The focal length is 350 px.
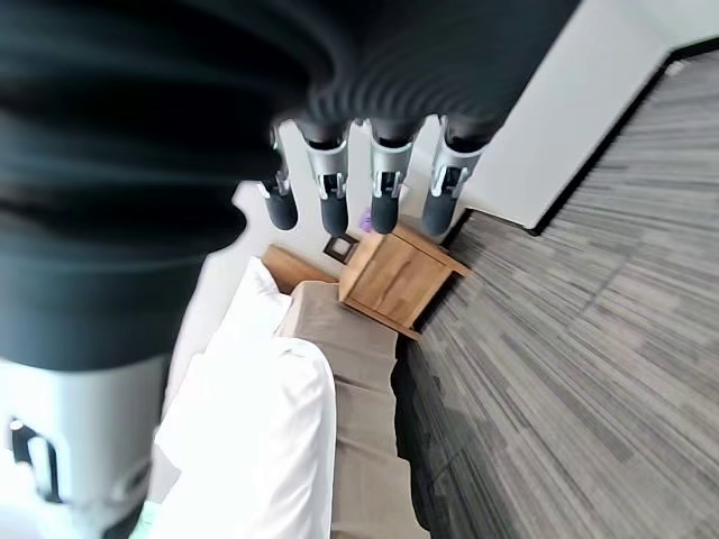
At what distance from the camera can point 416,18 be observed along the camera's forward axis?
0.06m

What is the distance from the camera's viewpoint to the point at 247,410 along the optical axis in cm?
80.0

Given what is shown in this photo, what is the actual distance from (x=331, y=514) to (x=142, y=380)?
0.66 meters

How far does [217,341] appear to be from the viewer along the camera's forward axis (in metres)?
1.60

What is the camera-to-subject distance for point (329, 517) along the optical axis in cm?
59.3

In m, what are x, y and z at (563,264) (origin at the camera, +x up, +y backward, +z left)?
(0.063, -1.004, -0.623)

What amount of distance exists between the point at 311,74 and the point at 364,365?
3.581 feet

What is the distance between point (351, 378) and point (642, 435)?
63.6cm

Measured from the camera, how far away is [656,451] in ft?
1.95

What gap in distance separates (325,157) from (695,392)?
78.0 cm

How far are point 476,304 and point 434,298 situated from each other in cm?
30.9

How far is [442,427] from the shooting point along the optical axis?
108.5 centimetres

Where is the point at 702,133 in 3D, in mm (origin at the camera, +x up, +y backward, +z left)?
(364, -826, -853)

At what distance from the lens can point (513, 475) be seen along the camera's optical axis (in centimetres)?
80.3

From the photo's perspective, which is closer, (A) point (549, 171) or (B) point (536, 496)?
(B) point (536, 496)

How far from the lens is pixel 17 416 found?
69 mm

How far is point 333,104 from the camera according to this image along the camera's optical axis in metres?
0.07

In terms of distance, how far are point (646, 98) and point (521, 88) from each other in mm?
1402

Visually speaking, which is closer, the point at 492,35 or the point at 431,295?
the point at 492,35

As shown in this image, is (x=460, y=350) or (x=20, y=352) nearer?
(x=20, y=352)

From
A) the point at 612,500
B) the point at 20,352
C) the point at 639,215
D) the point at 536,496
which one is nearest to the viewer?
the point at 20,352

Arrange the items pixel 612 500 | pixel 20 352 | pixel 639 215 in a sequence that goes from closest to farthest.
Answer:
pixel 20 352, pixel 612 500, pixel 639 215

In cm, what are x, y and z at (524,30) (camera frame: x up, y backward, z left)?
(4.8, -6.6, -3.4)
